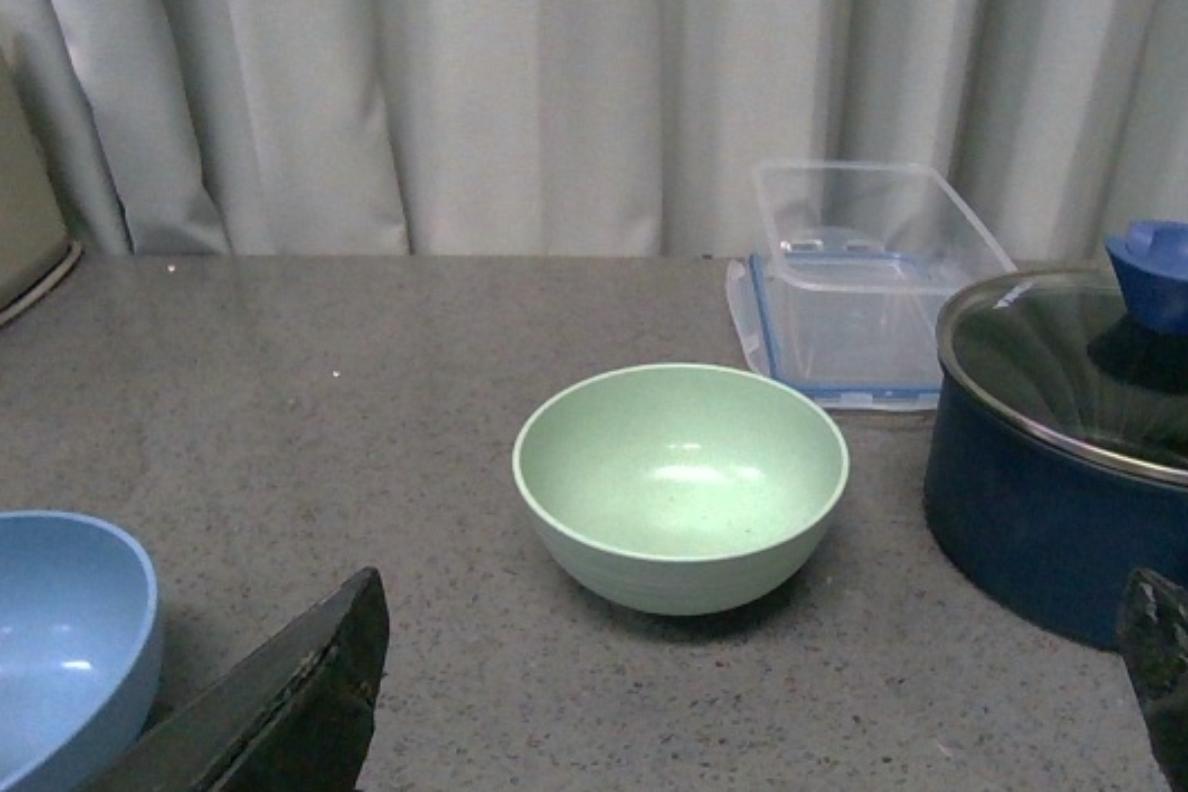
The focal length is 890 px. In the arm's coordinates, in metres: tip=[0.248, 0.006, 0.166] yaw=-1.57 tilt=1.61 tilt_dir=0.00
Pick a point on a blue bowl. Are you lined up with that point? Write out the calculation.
Blue bowl: at (52, 598)
Going straight down, the gripper lands: below the picture
Offset right in the picture ~ -0.246 m
Offset up in the picture ~ 0.184 m
Picture right, in the arm's axes = (cos(yaw), sin(yaw)) = (cos(-1.57), sin(-1.57)) = (0.001, -1.000)
Picture up, in the arm's axes = (-sin(yaw), cos(yaw)) = (1.000, 0.001)
Move = offset right * picture right + offset up * picture up = -0.246 * (0.001, -1.000) + 0.184 * (1.000, 0.001) = (0.184, 0.246) m
Goal = tip + move = (0.248, 0.006) + (0.184, 0.246) = (0.432, 0.252) m
Length of the move = sqrt(0.184**2 + 0.246**2) = 0.307 m
Lined up (within 0.02 m)? 0.307 >= 0.02, so no
